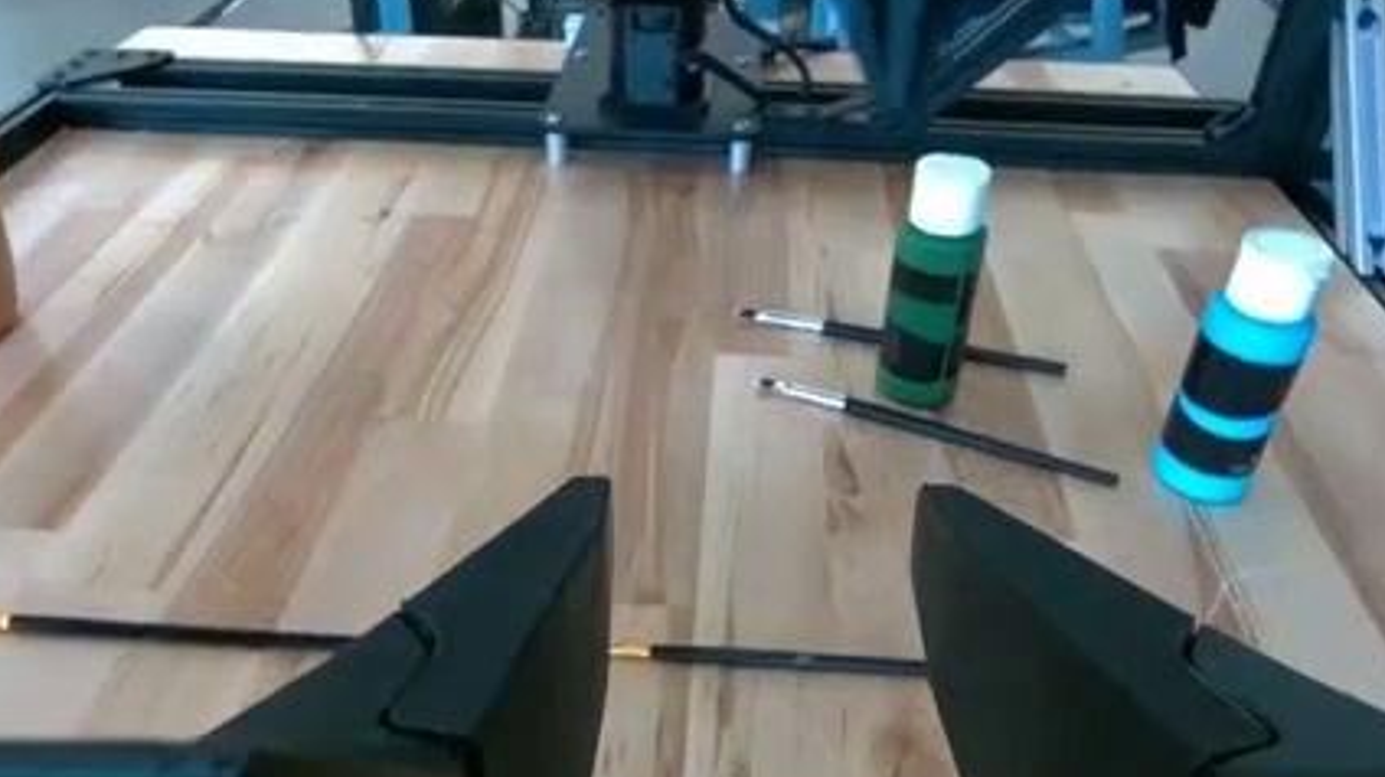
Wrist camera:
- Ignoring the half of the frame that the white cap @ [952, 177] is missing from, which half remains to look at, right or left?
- Right
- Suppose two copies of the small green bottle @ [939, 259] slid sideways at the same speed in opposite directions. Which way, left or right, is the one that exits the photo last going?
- Left
